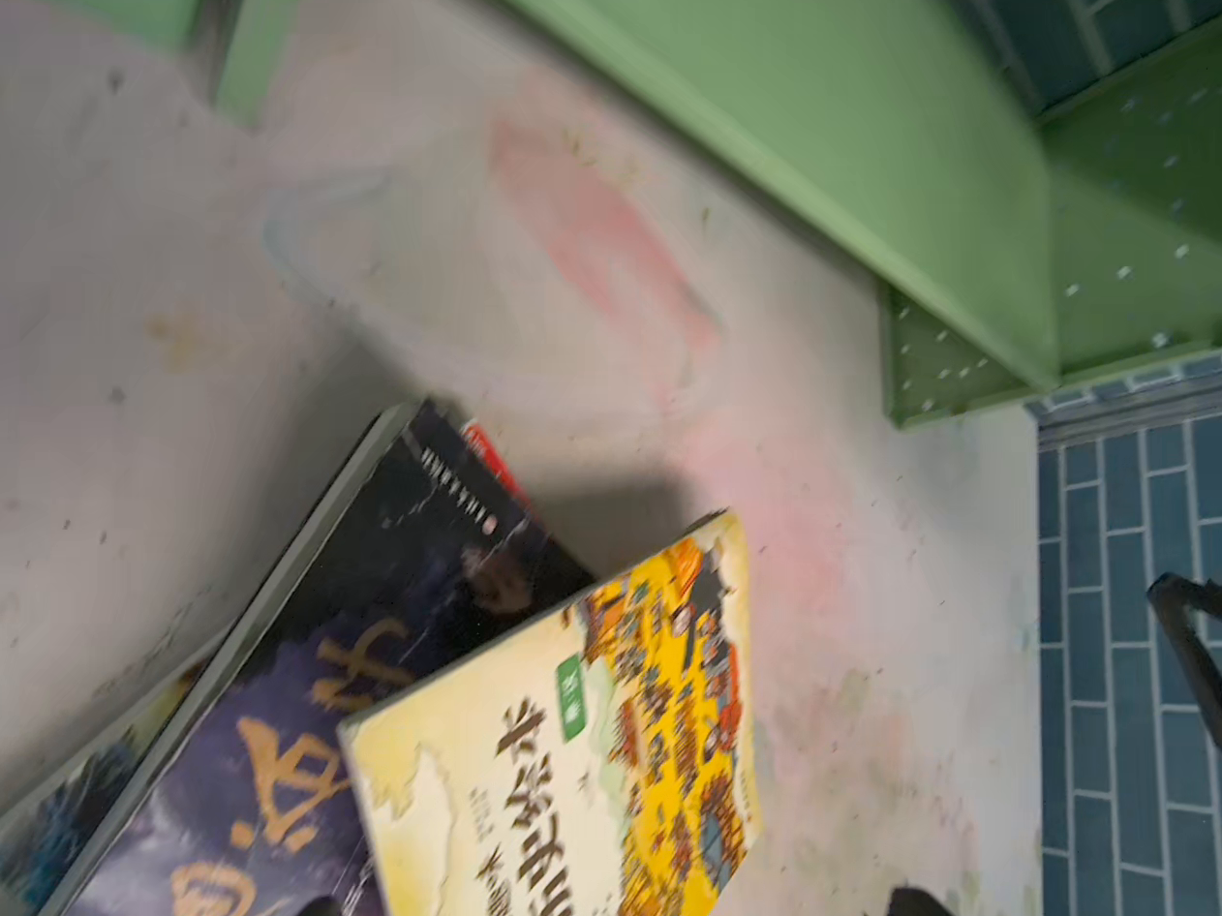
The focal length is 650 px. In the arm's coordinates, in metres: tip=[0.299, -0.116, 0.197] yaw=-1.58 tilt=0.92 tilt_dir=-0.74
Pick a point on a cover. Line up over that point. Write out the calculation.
Cover: pixel (558, 775)
Going straight down, the gripper lands at: (357, 787)
Gap right in the image: about 0.081 m
Gap up in the image: about -0.009 m
Image right, in the arm's axes = (cos(yaw), sin(yaw)) = (cos(-1.58), sin(-1.58)) = (-0.009, -1.000)
Image up, in the arm's axes = (-sin(yaw), cos(yaw)) = (1.000, -0.009)
Move = gap right * image right + gap up * image up = 0.081 * (-0.009, -1.000) + (-0.009) * (1.000, -0.009) = (-0.010, -0.081) m
Goal = tip + move = (0.299, -0.116) + (-0.010, -0.081) = (0.289, -0.197) m
Distance to move = sqrt((-0.010)^2 + (-0.081)^2) = 0.082 m
Already lined up (within 0.02 m)? 0.082 >= 0.02, so no
